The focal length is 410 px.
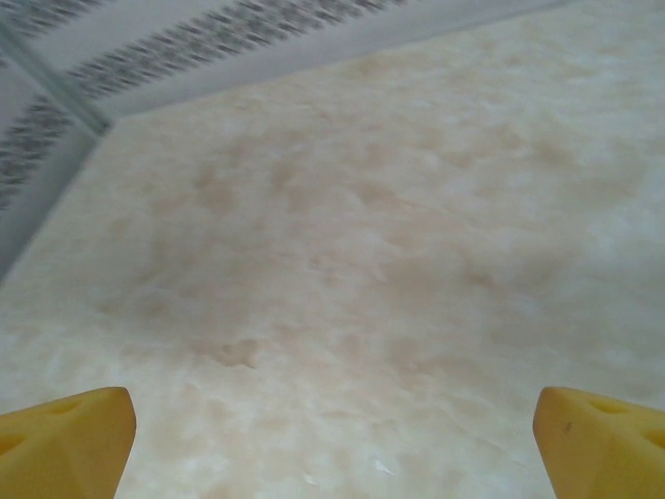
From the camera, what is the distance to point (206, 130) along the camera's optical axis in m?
0.628

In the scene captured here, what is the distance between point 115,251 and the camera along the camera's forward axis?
1.807 feet

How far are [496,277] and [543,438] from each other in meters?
0.232

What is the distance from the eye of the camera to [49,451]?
0.068 metres

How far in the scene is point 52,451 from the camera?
2.68 inches

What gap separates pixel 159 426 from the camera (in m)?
0.364

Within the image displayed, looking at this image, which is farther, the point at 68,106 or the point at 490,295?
the point at 68,106

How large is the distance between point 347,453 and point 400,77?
16.41 inches

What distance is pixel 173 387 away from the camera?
15.06 inches

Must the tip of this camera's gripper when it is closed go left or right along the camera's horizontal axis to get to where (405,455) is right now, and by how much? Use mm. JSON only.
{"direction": "right", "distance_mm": 48}

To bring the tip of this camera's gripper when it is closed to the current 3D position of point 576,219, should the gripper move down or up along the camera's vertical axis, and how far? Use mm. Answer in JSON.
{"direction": "up", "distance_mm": 61}

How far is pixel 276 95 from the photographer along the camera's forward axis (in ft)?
1.951

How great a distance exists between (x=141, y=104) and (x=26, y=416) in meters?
0.822

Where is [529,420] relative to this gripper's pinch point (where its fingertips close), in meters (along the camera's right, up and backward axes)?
(0.121, -0.068, -0.157)

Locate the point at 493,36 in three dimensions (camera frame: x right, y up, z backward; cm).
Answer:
(18.3, 24.8, -46.3)

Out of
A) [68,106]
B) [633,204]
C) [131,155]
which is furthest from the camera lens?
[68,106]

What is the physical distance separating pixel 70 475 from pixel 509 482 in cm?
24.3

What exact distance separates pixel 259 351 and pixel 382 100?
32.1 cm

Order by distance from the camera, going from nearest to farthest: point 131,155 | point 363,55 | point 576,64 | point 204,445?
1. point 204,445
2. point 576,64
3. point 363,55
4. point 131,155

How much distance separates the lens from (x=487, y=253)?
323 mm

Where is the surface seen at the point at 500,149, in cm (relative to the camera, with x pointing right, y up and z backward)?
(15.3, 9.6, -37.2)

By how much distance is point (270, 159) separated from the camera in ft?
1.685

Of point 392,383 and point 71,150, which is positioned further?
point 71,150

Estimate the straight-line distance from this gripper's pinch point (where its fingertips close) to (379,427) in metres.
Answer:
0.213

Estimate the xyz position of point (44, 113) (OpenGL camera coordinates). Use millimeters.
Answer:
(-550, 267, -770)

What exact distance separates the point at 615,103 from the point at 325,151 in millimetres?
283

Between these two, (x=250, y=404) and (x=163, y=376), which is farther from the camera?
(x=163, y=376)
